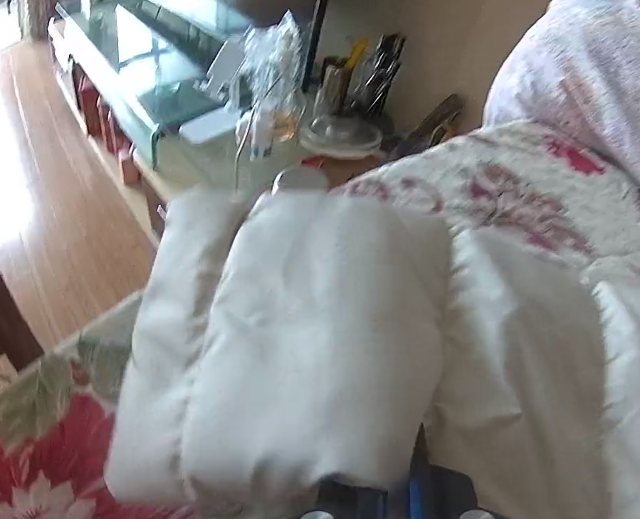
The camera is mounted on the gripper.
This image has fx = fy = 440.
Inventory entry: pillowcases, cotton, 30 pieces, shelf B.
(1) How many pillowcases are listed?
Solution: The entry lists 30 pieces.
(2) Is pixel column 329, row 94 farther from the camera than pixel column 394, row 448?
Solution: Yes.
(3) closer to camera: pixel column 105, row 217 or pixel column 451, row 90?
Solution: pixel column 451, row 90
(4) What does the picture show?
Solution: A thick, folded white quilt sits on a bed with floral fabric, next to a cluttered glass-topped surface and a wooden floor.
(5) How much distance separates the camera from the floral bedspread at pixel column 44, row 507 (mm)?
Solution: 131
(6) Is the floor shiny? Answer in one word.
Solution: Yes
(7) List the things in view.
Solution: There is a white quilt, floral bedding, a glass-topped surface with assorted items, a wooden floor and part of a gripper.
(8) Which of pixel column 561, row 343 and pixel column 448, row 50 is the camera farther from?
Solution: pixel column 448, row 50
